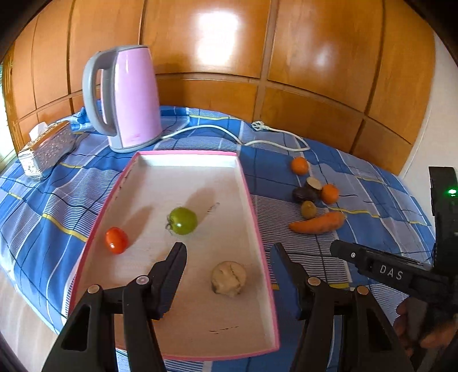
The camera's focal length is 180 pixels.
Check whether the width of the green tomato near (x=182, y=220) is under 0.9 inches. No
In three-dimensional space, how far apart are the pink-rimmed tray near (x=221, y=191) and the red tomato near (x=116, y=240)? Approx. 6.5 inches
